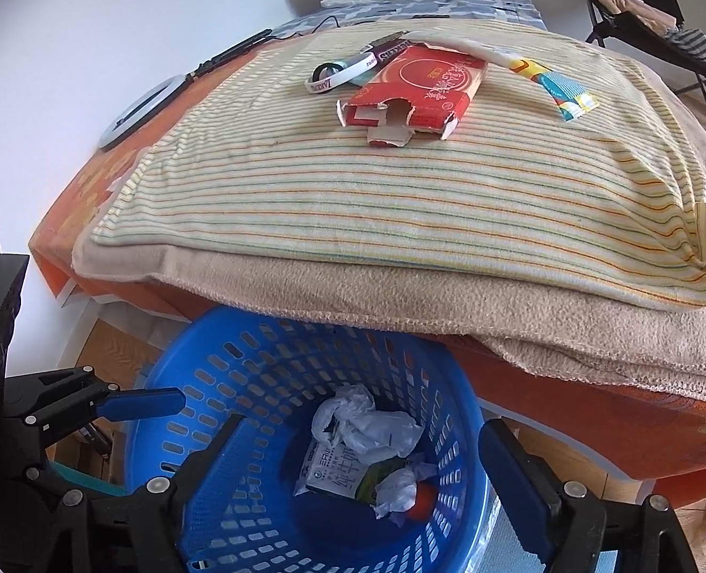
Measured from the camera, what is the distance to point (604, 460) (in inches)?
8.09

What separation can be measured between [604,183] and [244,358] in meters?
0.30

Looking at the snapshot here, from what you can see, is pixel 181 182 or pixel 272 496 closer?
pixel 181 182

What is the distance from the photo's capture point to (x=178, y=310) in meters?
0.36

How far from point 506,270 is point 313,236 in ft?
0.31

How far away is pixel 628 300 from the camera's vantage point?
0.11 m

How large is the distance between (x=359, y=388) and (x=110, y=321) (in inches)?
28.42

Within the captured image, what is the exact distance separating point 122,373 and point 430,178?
731 mm

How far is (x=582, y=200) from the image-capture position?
14.6cm

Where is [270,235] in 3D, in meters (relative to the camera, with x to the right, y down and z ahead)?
(-0.045, -0.029, 0.178)

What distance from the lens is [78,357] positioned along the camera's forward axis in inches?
25.92

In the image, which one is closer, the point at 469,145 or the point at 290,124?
the point at 469,145

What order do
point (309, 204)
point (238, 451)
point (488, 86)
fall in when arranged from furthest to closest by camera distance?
point (488, 86) > point (309, 204) > point (238, 451)

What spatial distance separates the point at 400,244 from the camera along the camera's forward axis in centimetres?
15.2

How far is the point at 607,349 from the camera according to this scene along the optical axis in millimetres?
105

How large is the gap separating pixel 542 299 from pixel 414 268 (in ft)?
0.19

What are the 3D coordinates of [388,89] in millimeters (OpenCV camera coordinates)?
(23, -140, 203)

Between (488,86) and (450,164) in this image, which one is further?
(488,86)

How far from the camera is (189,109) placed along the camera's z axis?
43.2 centimetres

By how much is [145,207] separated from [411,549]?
0.40 m

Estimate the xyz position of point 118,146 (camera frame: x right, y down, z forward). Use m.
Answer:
(-0.476, -0.305, 0.509)

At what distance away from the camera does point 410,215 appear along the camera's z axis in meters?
0.16

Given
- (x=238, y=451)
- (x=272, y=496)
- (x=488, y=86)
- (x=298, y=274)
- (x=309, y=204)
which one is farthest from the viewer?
(x=272, y=496)
